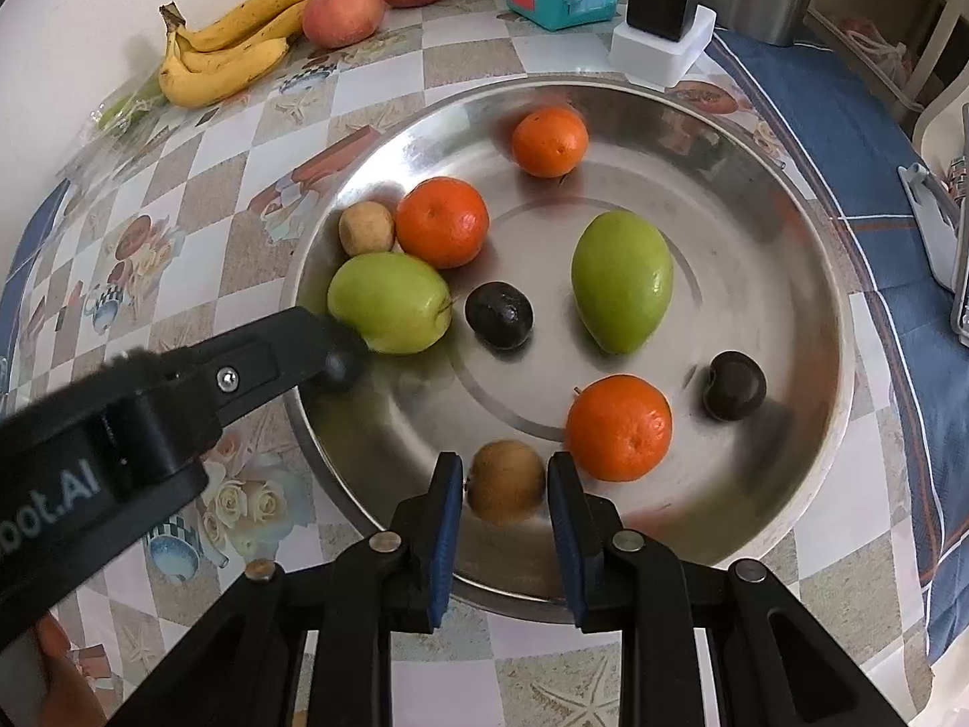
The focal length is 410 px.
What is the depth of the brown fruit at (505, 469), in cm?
11.6
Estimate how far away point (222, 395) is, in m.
0.070
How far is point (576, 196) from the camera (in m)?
0.185
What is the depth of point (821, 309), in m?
0.131
